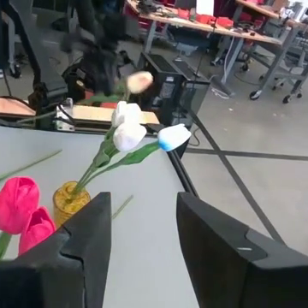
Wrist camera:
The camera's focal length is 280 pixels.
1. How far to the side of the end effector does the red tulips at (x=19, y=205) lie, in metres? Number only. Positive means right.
-0.086
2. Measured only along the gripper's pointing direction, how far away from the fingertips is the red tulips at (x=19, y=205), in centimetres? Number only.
8.6
